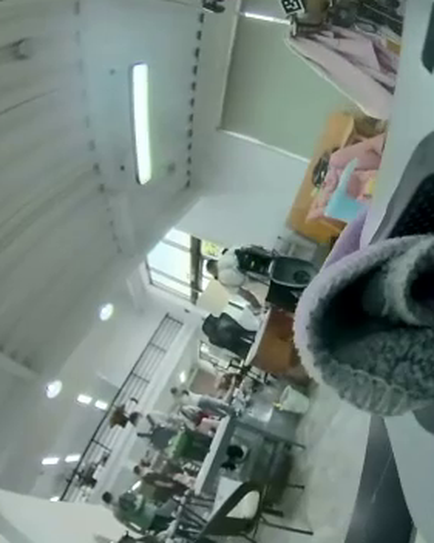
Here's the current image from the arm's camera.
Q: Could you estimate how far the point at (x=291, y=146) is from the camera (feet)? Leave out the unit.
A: 11.2
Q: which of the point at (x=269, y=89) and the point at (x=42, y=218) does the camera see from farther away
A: point at (x=269, y=89)
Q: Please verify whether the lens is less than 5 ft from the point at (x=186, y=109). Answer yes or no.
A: no
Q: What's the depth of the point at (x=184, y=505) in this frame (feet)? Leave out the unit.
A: 8.0
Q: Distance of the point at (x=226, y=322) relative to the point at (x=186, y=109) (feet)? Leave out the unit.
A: 10.4
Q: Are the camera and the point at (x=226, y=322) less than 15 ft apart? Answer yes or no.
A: yes
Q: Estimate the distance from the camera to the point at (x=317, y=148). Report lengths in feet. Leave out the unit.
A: 9.9
